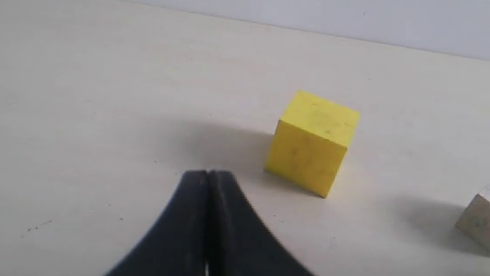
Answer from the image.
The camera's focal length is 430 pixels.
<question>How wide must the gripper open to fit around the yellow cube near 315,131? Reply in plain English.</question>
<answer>Around 2.3in, I'd say.</answer>
